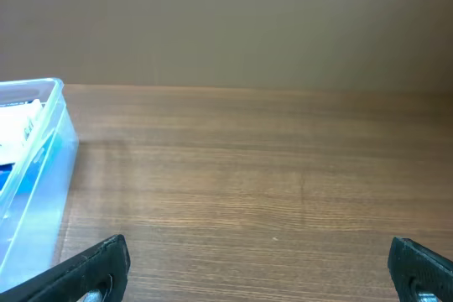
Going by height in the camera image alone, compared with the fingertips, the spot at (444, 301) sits lower.
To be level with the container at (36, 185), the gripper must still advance 5.7 in.
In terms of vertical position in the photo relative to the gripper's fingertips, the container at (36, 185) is further up.
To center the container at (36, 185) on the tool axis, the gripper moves 8.6 in left and 2.6 in down.
